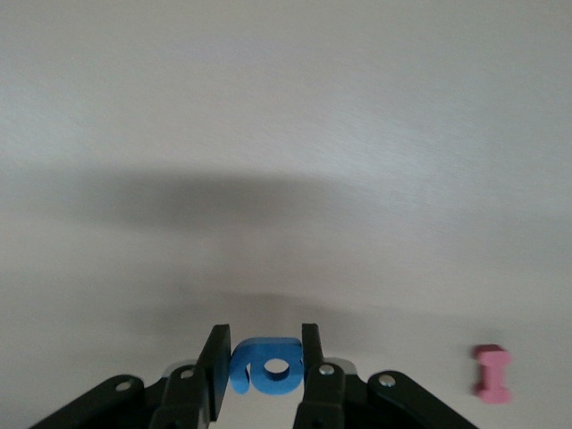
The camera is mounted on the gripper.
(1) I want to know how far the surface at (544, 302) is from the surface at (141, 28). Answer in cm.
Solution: 27.1 cm.
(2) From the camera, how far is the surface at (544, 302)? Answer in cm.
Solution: 19.5 cm.
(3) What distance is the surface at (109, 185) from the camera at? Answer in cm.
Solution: 19.6 cm.
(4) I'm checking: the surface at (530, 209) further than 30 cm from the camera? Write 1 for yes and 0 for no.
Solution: 0
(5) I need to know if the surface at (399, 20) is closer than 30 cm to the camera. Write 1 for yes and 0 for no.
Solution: 1
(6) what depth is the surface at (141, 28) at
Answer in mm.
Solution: 185 mm.
